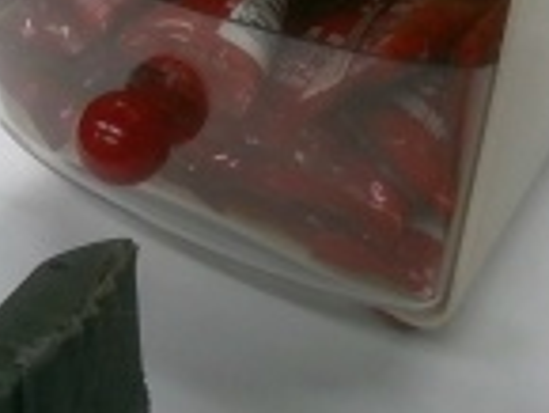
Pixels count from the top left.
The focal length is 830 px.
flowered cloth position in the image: Flowered cloth not found.
